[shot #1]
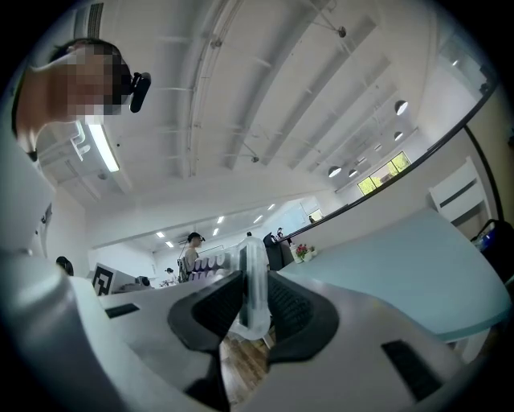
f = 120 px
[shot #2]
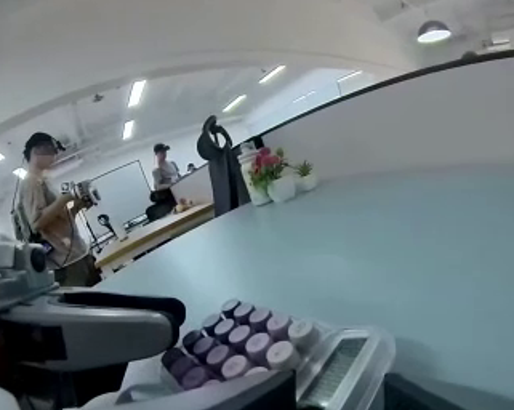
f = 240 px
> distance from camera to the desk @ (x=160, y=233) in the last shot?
The desk @ (x=160, y=233) in the last shot sits about 142 cm away.
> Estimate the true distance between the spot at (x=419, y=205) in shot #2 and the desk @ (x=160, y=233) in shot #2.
Around 136 cm.
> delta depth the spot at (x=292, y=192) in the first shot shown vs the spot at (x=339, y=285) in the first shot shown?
Just about 396 cm.
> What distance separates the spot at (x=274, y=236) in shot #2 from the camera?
The spot at (x=274, y=236) in shot #2 sits about 46 cm away.
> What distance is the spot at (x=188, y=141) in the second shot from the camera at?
Maybe 665 cm.
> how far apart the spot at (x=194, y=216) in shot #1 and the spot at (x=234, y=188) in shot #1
Just about 131 cm.
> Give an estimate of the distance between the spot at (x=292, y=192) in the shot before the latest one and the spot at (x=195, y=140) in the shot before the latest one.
351 cm or so.
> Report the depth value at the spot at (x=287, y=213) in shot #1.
Looks like 566 cm.
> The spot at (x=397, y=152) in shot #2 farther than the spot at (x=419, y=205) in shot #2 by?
Something like 24 cm.
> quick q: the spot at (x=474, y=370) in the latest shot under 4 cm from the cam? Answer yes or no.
no
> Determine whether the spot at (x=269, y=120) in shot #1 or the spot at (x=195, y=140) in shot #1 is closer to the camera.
The spot at (x=195, y=140) in shot #1.
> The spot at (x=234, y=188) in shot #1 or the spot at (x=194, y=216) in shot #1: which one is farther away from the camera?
The spot at (x=234, y=188) in shot #1, by depth.
